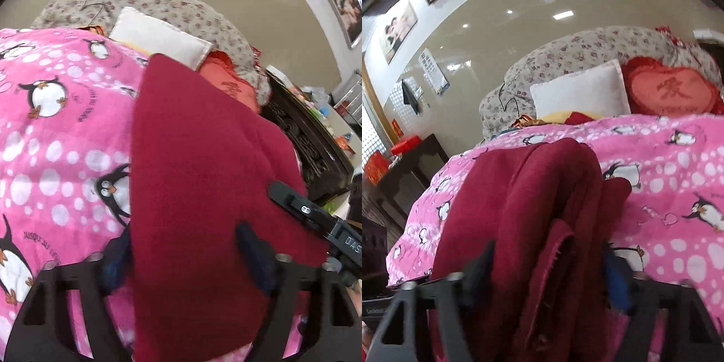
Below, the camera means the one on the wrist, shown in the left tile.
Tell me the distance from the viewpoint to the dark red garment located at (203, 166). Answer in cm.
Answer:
11.3cm
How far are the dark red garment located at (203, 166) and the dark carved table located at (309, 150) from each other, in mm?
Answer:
1061mm
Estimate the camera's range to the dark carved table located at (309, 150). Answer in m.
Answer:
0.821m
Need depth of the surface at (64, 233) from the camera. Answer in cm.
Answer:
9.3cm
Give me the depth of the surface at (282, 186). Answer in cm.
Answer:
13.6cm
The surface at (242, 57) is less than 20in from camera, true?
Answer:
no
